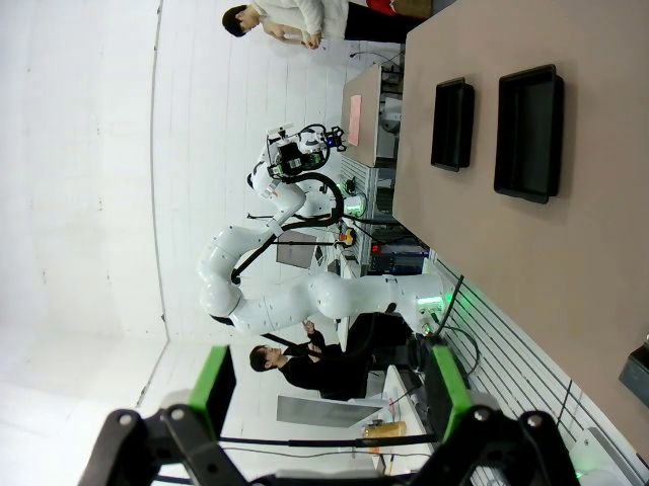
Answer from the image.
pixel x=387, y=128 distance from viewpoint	8.2 feet
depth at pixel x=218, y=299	3.3 feet
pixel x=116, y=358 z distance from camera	10.1 feet
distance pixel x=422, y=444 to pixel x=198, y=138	10.3 feet
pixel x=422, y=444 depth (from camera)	3.4 feet
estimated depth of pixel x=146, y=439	0.3 feet
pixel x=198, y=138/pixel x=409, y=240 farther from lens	pixel x=198, y=138
